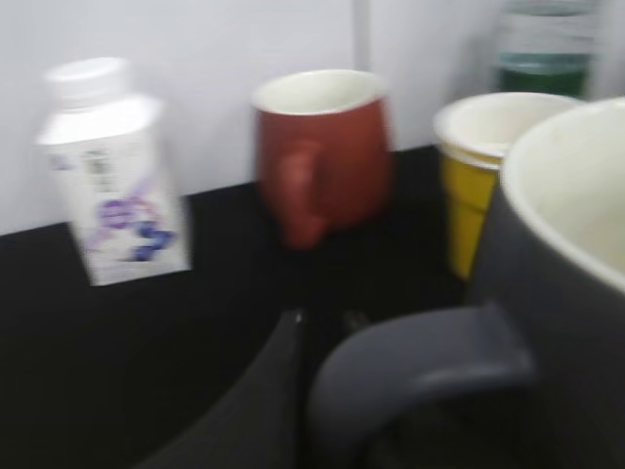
Prompt: If I'm looking through this camera, how far away is the white carton?
Response: 251 mm

Prompt: Along its longest axis, how long is the white carton?
Response: 124 mm

Prompt: Give me the depth of the red mug.
Response: 262 mm

